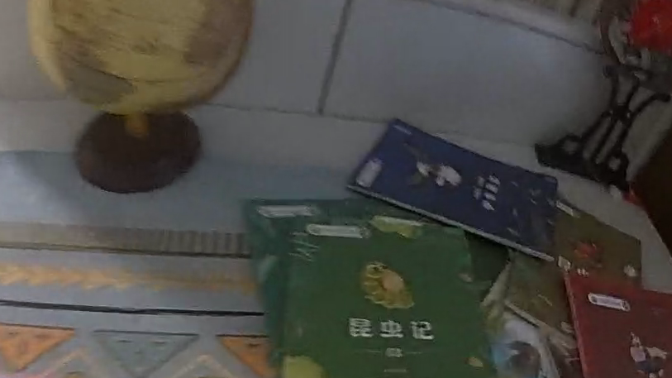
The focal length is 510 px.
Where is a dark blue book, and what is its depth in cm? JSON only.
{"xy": [417, 170], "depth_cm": 56.6}
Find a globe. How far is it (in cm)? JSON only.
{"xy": [141, 2], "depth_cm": 28.6}
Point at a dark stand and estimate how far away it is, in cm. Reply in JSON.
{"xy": [122, 159], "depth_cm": 43.4}
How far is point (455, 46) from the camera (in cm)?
57.0
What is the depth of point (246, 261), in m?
0.425
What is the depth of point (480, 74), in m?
0.605
